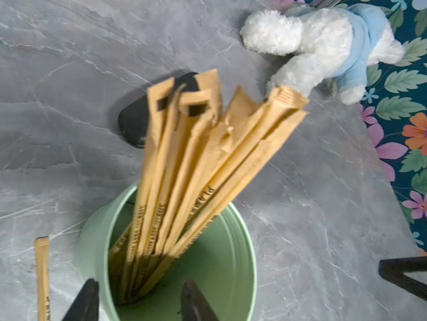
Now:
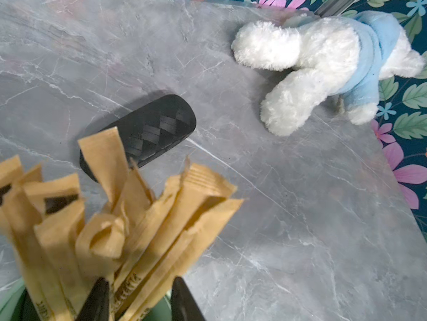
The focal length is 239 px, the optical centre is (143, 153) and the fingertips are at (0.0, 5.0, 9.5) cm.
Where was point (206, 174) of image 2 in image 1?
[288, 92]
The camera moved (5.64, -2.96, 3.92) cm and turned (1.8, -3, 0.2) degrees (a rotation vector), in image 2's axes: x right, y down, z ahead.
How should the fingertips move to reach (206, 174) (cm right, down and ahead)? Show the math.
In image 1: (288, 92)
Lens distortion: small
With the camera's turn undone = (288, 92) rotated by (-1.8, 3, -0.2) degrees = (304, 97)
Shift in x = 304 − 206 = 98 px
Pixels from centre = 304 − 143 = 161 px
Depth = (focal length × move right − pixels from centre × move ahead) ÷ shift = (239 × 5.64 − 161 × 3.92) ÷ 98 = (1347.96 − 631.12) ÷ 98 = 716.84 ÷ 98 = 7.3 cm
Right of the camera = (x − centre x) × depth ÷ focal length = (206 − 143) × 7.3 ÷ 239 = 1.9 cm
Down from the camera = (y − centre y) × depth ÷ focal length = (174 − 153) × 7.3 ÷ 239 = 0.6 cm
From the fingertips = (right, down, depth) − fingertips = (1.9, 0.6, 7.3) − (0.0, 5.0, 9.5) = (1.9, -4.4, -2.2) cm
If I closed now, would that point be between the fingertips? no
